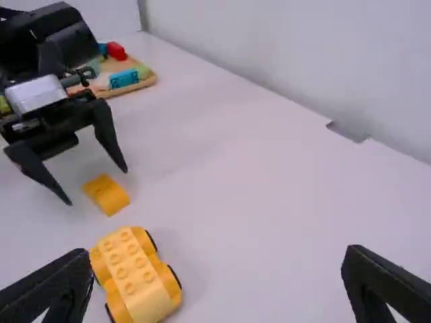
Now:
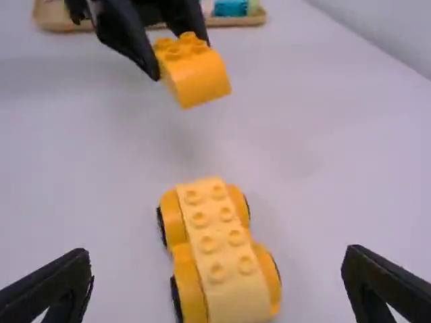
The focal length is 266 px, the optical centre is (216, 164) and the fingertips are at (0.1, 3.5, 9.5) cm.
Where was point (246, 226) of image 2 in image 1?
[150, 252]
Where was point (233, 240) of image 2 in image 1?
[138, 264]
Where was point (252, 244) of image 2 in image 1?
[152, 263]
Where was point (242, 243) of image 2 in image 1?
[145, 264]
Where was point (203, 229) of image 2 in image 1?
[117, 264]
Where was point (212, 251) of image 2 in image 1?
[124, 276]
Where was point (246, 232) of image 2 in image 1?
[149, 256]
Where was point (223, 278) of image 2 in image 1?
[133, 290]
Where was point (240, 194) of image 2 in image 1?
[143, 231]
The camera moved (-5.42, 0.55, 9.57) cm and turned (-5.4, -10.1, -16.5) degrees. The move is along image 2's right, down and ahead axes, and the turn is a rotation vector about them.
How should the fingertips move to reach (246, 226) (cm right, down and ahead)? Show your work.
In image 1: (150, 252)
Lens distortion: small
Corrected for the turn = (150, 252) rotated by (5.4, 10.1, 16.5) degrees = (181, 208)
Disparity in x = 181 - 246 = -65 px
Pixels from centre = 181 - 216 = -35 px
Depth = (focal length * move right - pixels from centre * move ahead) / disparity = (266 * (-5.42) - (-35) * 9.57) / (-65) = (-1441.72 - (-334.95)) / (-65) = -1106.77 / (-65) = 17.0 cm
Right of the camera = (x - centre x) * depth / focal length = (246 - 216) * 17.0 / 266 = 1.9 cm
Down from the camera = (y - centre y) * depth / focal length = (226 - 164) * 17.0 / 266 = 4.0 cm
From the fingertips = (right, down, depth) - fingertips = (1.9, 4.0, 17.0) - (0.1, 3.5, 9.5) = (1.8, 0.5, 7.5) cm
Between the fingers? no
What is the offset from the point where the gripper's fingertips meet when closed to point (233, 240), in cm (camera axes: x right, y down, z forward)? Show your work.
In image 1: (138, 264)
Lens distortion: small
Corrected for the turn = (138, 264) rotated by (5.4, 10.1, 16.5) degrees = (168, 215)
Disparity in x = 168 - 233 = -65 px
Pixels from centre = 168 - 216 = -48 px
Depth = (focal length * move right - pixels from centre * move ahead) / disparity = (266 * (-5.42) - (-48) * 9.57) / (-65) = (-1441.72 - (-459.36)) / (-65) = -982.36 / (-65) = 15.1 cm
Right of the camera = (x - centre x) * depth / focal length = (233 - 216) * 15.1 / 266 = 1.0 cm
Down from the camera = (y - centre y) * depth / focal length = (240 - 164) * 15.1 / 266 = 4.3 cm
From the fingertips = (right, down, depth) - fingertips = (1.0, 4.3, 15.1) - (0.1, 3.5, 9.5) = (0.9, 0.8, 5.6) cm
Between the fingers? no
